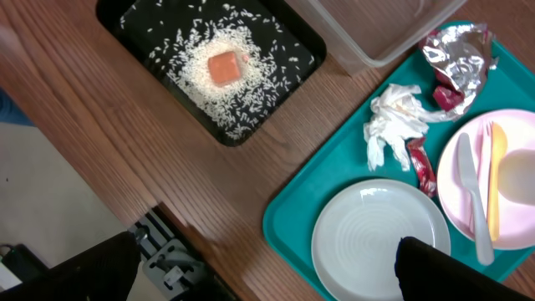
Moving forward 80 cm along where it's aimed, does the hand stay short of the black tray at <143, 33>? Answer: No
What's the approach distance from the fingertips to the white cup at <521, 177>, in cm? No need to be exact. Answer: Around 23 cm to go.
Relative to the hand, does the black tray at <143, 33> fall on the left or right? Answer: Left for the black tray at <143, 33>.
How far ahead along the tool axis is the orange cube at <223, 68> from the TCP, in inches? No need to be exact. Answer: Roughly 12 in ahead of the tips.
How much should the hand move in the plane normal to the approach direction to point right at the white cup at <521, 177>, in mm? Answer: It's 335 mm to the right and 116 mm down.
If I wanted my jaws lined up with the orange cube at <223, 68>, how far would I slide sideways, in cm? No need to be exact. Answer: It comes to 6 cm to the left.
